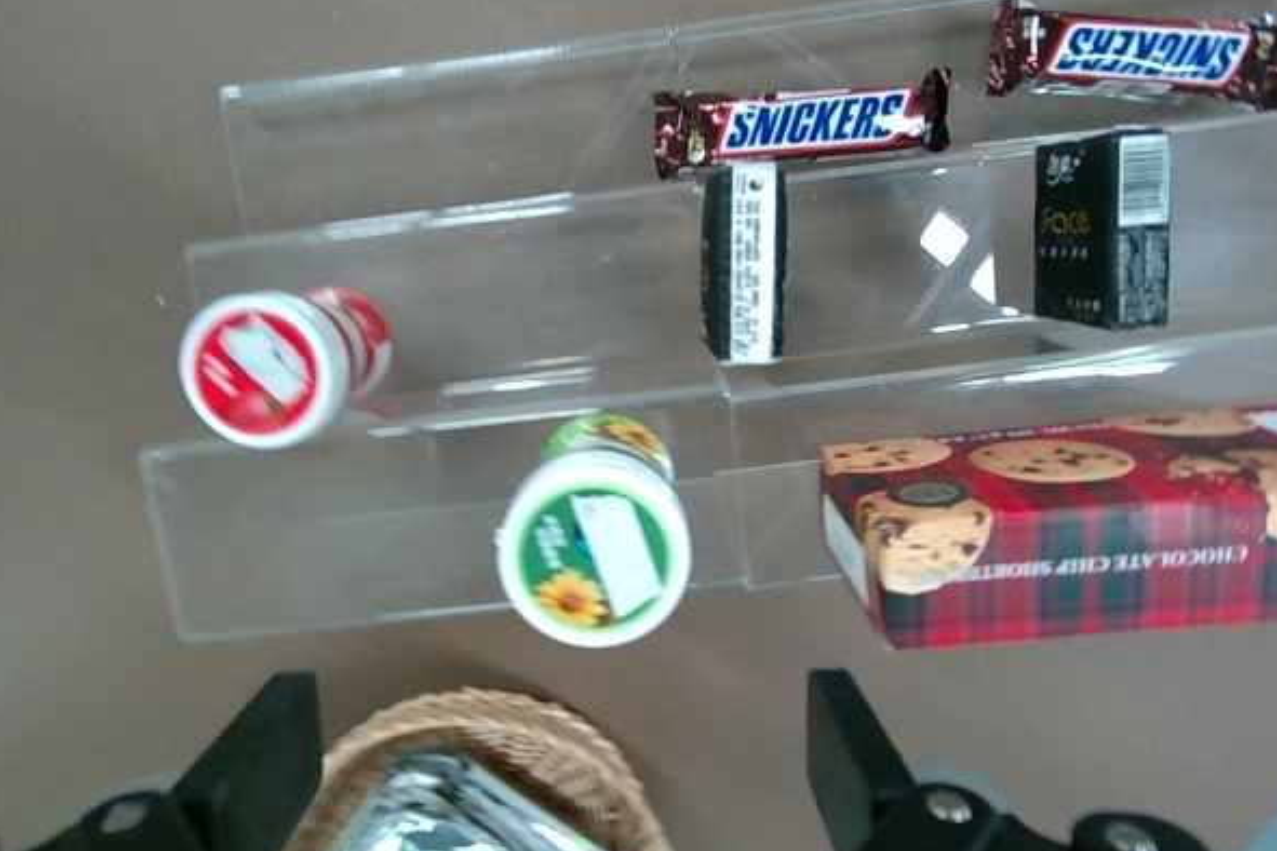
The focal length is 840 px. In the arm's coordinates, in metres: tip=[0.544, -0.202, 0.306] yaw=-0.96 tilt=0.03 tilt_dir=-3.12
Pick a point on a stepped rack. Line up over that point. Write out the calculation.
Stepped rack: pixel (456, 413)
Spot straight below the gripper: (591, 536)
Gap right in the image ~ -0.057 m
Gap up in the image ~ 0.019 m
Image right, in the arm's axes = (cos(yaw), sin(yaw)) = (cos(-0.96), sin(-0.96)) = (0.574, -0.819)
Image up, in the arm's axes = (-sin(yaw), cos(yaw)) = (0.819, 0.574)
Move = gap right * image right + gap up * image up = -0.057 * (0.574, -0.819) + 0.019 * (0.819, 0.574) = (-0.017, 0.058) m
Target = tip + move = (0.544, -0.202) + (-0.017, 0.058) = (0.527, -0.144) m
Distance to move = sqrt((-0.017)**2 + 0.058**2) = 0.060 m
Already lined up (within 0.02 m)? 0.060 >= 0.02, so no
